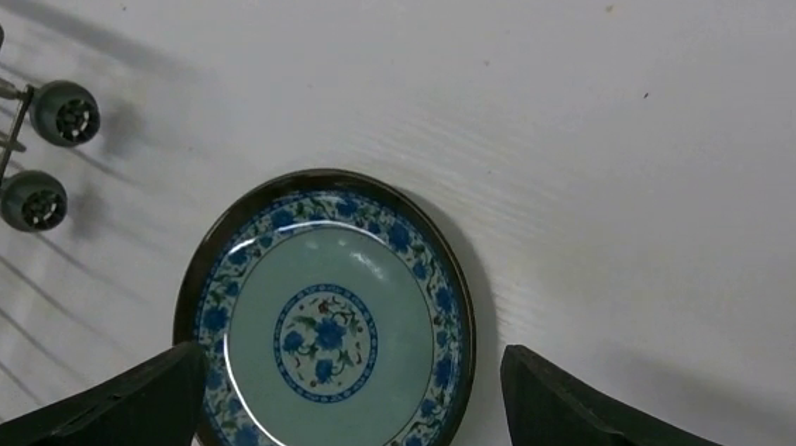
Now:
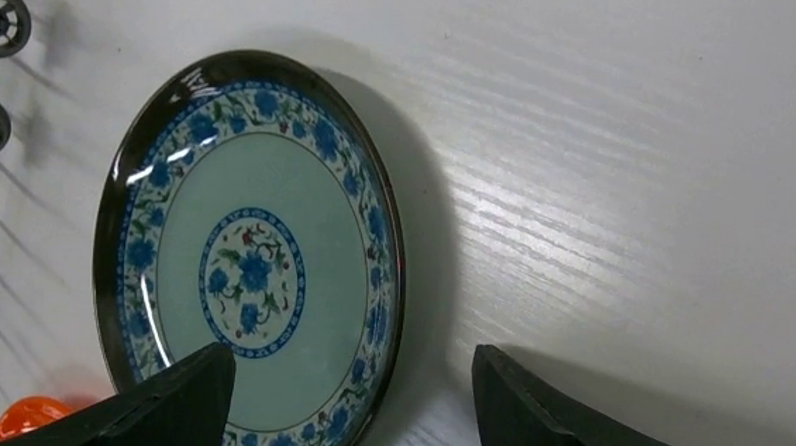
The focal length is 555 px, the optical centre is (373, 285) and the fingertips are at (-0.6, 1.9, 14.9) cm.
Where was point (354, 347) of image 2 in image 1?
[422, 390]
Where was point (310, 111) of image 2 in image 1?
[388, 217]
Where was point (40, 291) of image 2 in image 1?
[84, 351]
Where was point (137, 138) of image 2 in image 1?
[224, 226]
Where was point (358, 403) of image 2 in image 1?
[431, 431]
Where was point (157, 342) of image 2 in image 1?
[230, 393]
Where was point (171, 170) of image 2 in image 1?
[249, 252]
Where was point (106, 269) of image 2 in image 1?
[184, 332]
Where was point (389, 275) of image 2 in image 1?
[457, 336]
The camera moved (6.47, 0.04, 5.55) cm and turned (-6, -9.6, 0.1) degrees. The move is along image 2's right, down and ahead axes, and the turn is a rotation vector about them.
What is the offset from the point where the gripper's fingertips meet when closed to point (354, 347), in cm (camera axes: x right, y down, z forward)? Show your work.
Match in image 1: (422, 390)
Lens distortion: small
Without the rotation = (422, 390) rotated by (6, 9.6, -0.1) degrees = (517, 333)
Disparity in x = 517 - 354 = 163 px
Pixels from centre = 517 - 373 = 144 px
Depth = (focal length * move right - pixels from centre * move ahead) / disparity = (555 * 6.47 - 144 * 5.55) / 163 = (3590.85 - 799.2) / 163 = 2791.65 / 163 = 17.1 cm
Right of the camera = (x - centre x) * depth / focal length = (354 - 373) * 17.1 / 555 = -0.6 cm
Down from the camera = (y - centre y) * depth / focal length = (347 - 285) * 17.1 / 555 = 1.9 cm
From the fingertips = (right, down, depth) - fingertips = (-0.6, 1.9, 17.1) - (-0.6, 1.9, 14.9) = (0.0, 0.0, 2.2) cm
Would closing now pinch that exact spot? maybe
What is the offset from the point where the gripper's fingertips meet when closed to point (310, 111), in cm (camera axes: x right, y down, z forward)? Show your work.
Match in image 1: (388, 217)
Lens distortion: small
Without the rotation = (388, 217) rotated by (6, 9.6, -0.1) degrees = (483, 155)
Disparity in x = 483 - 310 = 173 px
Pixels from centre = 483 - 373 = 110 px
Depth = (focal length * move right - pixels from centre * move ahead) / disparity = (555 * 6.47 - 110 * 5.55) / 173 = (3590.85 - 610.5) / 173 = 2980.35 / 173 = 17.2 cm
Right of the camera = (x - centre x) * depth / focal length = (310 - 373) * 17.2 / 555 = -2.0 cm
Down from the camera = (y - centre y) * depth / focal length = (111 - 285) * 17.2 / 555 = -5.4 cm
From the fingertips = (right, down, depth) - fingertips = (-2.0, -5.4, 17.2) - (-0.6, 1.9, 14.9) = (-1.4, -7.3, 2.3) cm
Would closing now pinch that exact spot? no
